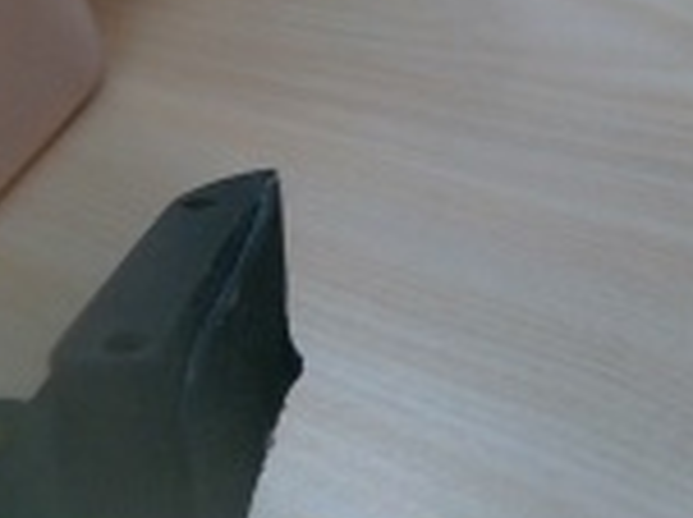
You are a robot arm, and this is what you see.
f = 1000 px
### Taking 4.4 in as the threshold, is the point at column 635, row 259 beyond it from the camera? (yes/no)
Yes.

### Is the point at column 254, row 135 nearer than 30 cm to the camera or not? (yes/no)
Yes.

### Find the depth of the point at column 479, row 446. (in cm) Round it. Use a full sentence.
The depth of the point at column 479, row 446 is 16 cm.

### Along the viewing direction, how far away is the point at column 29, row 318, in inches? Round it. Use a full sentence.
The z-distance from the camera to the point at column 29, row 318 is 8 in.

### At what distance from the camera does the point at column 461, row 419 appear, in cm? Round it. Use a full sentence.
From the viewpoint of this photo, the point at column 461, row 419 is 17 cm away.

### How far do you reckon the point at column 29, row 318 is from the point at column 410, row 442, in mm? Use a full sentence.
In the real scene, the point at column 29, row 318 and the point at column 410, row 442 are separated by 81 mm, point to point.

